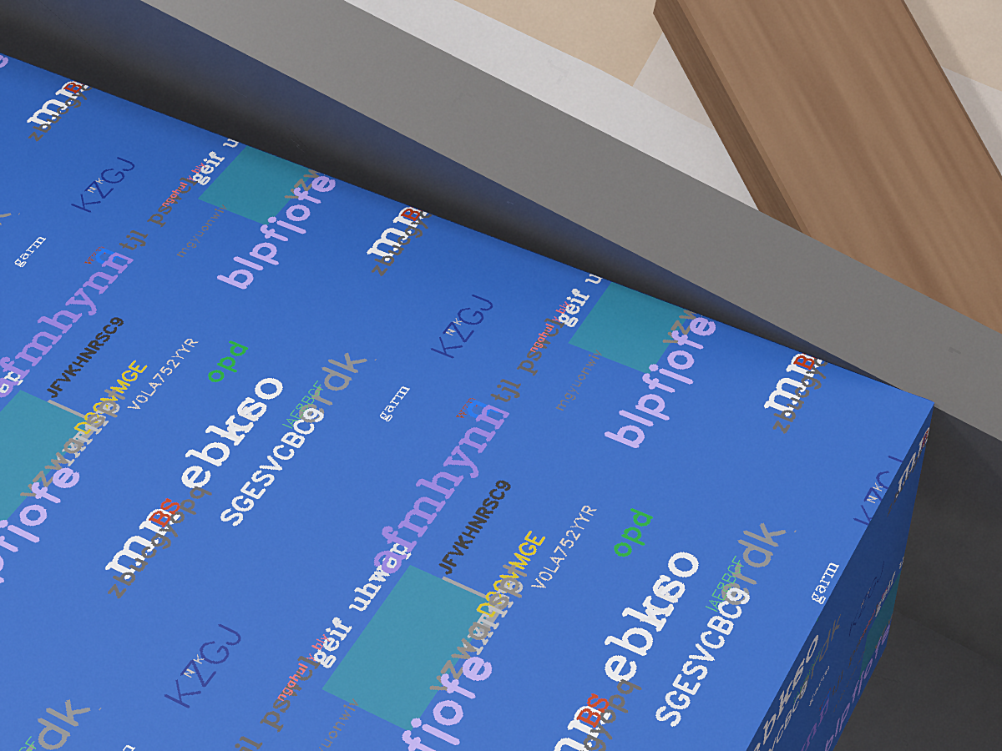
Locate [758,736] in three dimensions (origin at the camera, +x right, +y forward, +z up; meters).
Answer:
(0.026, 0.200, -0.037)

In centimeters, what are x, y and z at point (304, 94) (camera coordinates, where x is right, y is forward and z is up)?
(-2.4, 23.6, 3.4)

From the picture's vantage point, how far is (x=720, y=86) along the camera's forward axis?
388 mm

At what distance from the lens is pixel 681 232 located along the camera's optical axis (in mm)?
229

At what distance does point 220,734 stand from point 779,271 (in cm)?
8.4

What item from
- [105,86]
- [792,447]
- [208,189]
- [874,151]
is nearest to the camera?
[792,447]

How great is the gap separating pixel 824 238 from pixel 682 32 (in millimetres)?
53

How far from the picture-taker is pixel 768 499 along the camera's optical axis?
216 mm

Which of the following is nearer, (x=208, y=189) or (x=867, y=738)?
(x=208, y=189)

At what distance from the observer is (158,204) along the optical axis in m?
0.251

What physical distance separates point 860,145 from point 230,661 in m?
0.217

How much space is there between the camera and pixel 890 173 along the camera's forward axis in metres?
0.382

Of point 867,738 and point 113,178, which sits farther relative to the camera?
point 867,738

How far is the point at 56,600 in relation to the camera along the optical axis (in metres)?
0.212

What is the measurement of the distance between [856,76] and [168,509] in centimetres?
21.2

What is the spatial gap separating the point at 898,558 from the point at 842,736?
0.487ft

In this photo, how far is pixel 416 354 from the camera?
233 millimetres

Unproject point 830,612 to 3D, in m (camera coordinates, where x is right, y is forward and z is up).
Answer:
(0.036, 0.212, -0.026)

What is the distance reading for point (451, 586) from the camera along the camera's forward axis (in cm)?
21.1

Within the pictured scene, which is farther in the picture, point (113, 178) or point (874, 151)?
point (874, 151)

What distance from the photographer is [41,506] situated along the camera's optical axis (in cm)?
22.0

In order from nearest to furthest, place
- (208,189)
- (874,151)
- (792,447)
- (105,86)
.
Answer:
1. (792,447)
2. (208,189)
3. (105,86)
4. (874,151)
